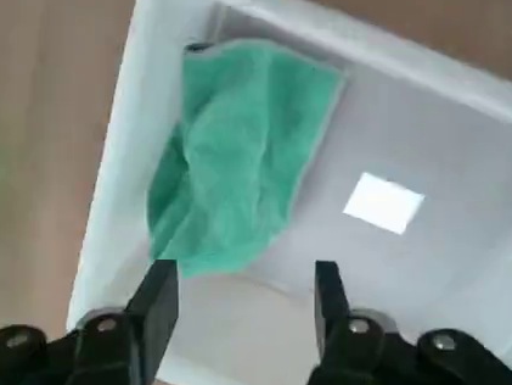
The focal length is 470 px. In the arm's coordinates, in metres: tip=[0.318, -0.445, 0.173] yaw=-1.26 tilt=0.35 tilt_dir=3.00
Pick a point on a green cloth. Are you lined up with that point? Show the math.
Green cloth: at (260, 101)
Going straight down, the gripper lands at: (302, 101)
Error right in the image: about -0.024 m
Error up in the image: about 0.004 m
Image right, in the arm's axes = (cos(yaw), sin(yaw)) = (cos(-1.26), sin(-1.26)) = (0.306, -0.952)
Image up, in the arm's axes = (-sin(yaw), cos(yaw)) = (0.952, 0.306)
Move = error right * image right + error up * image up = -0.024 * (0.306, -0.952) + 0.004 * (0.952, 0.306) = (-0.004, 0.024) m
New position = tip + move = (0.318, -0.445) + (-0.004, 0.024) = (0.314, -0.421) m
Distance to move = sqrt((-0.004)^2 + 0.024^2) = 0.024 m
Lined up (within 0.02 m)? 0.024 >= 0.02, so no
